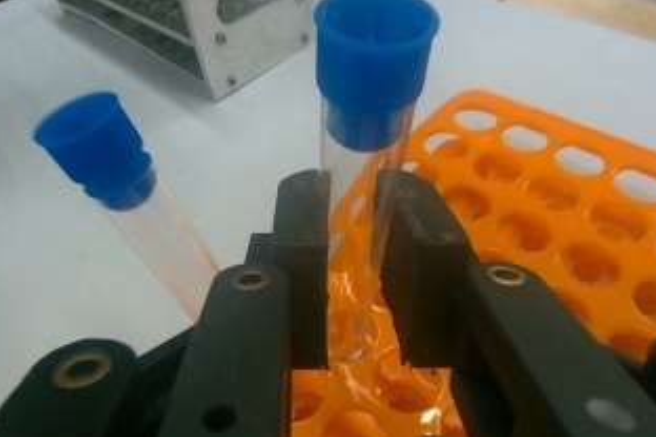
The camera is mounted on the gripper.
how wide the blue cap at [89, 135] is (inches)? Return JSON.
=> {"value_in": 0.6}
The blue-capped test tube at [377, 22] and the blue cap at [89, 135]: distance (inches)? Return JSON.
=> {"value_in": 2.1}
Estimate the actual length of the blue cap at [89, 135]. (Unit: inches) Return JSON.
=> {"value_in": 0.9}
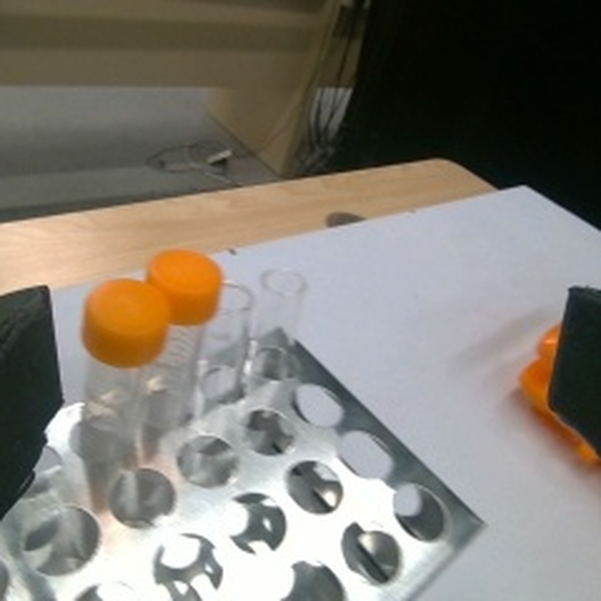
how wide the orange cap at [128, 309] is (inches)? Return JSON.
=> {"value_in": 0.8}
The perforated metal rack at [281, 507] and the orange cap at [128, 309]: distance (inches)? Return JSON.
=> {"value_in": 3.0}
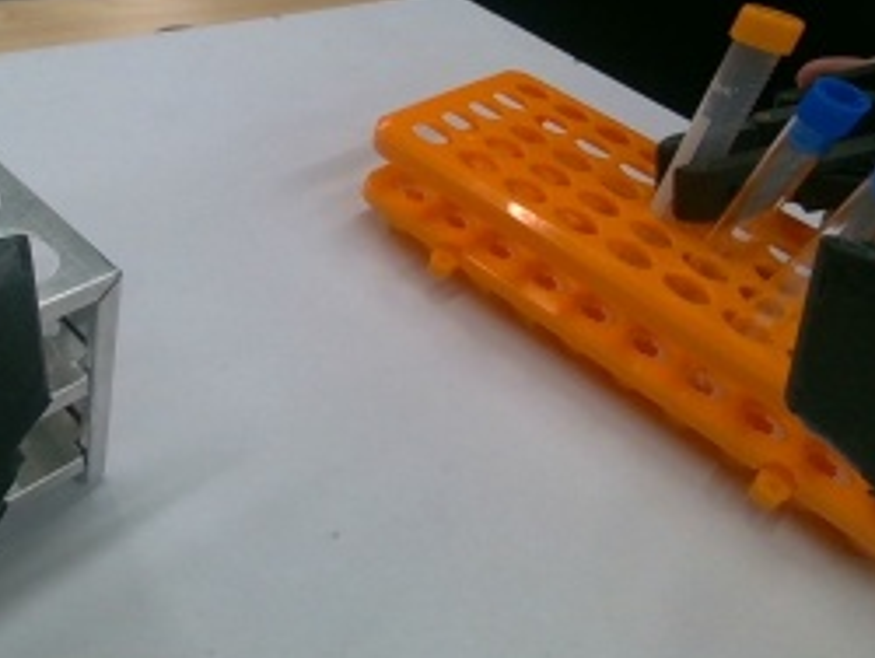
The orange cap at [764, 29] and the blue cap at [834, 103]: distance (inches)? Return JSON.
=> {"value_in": 2.1}
